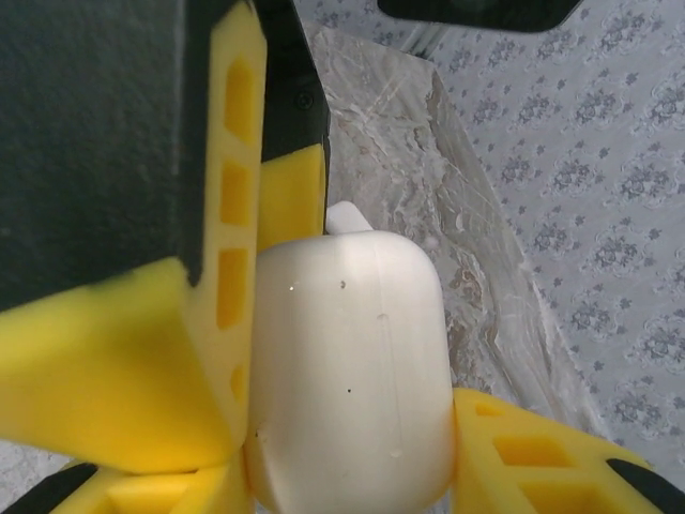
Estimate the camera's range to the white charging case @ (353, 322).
77 millimeters
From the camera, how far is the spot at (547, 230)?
579 millimeters
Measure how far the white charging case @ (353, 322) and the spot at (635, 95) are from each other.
570 millimeters
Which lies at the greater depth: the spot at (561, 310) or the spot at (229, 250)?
the spot at (561, 310)
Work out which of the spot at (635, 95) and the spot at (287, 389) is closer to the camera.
the spot at (287, 389)
